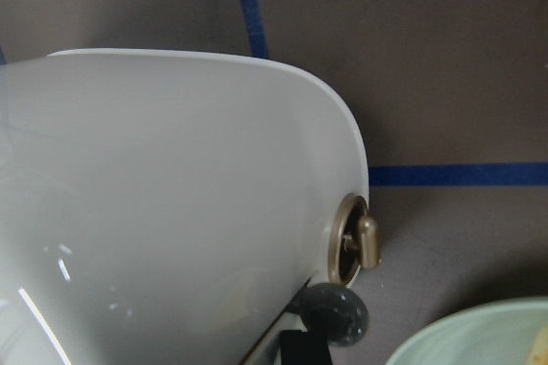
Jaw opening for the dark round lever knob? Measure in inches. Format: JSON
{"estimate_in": 1.0}
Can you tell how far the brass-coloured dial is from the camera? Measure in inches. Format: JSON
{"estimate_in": 7.4}
